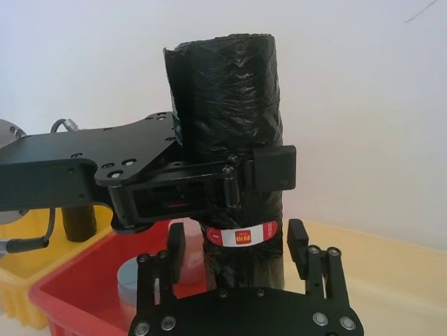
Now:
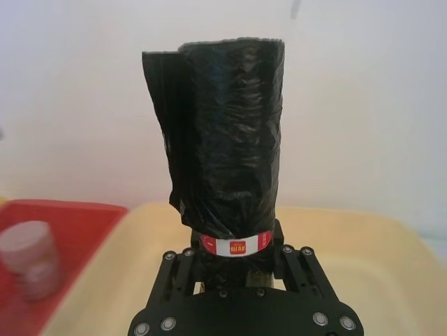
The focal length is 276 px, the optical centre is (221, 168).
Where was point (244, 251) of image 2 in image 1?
moved
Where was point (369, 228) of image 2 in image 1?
out of view
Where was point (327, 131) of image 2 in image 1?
out of view
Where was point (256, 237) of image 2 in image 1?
on the gripper
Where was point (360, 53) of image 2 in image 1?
out of view
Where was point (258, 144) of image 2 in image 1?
on the gripper
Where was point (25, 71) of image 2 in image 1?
hidden
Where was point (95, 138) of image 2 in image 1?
hidden
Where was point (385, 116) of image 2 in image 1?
out of view
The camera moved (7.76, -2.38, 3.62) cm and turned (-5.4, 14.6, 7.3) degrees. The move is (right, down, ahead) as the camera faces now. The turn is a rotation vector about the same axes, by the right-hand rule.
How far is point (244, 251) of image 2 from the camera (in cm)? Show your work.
In image 1: it moved, so can't triangulate
Estimated depth ≈ 12.9 cm
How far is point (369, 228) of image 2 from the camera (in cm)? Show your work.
In image 1: out of view, so can't triangulate
Estimated depth ≈ 32.0 cm
